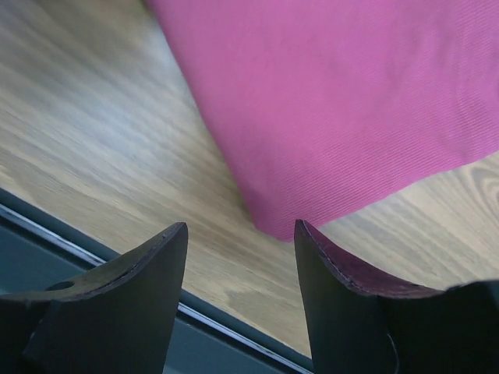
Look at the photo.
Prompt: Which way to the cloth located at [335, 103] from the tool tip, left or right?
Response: Should be right.

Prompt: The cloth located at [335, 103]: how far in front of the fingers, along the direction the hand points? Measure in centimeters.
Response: 7.5 centimeters along the approach axis.

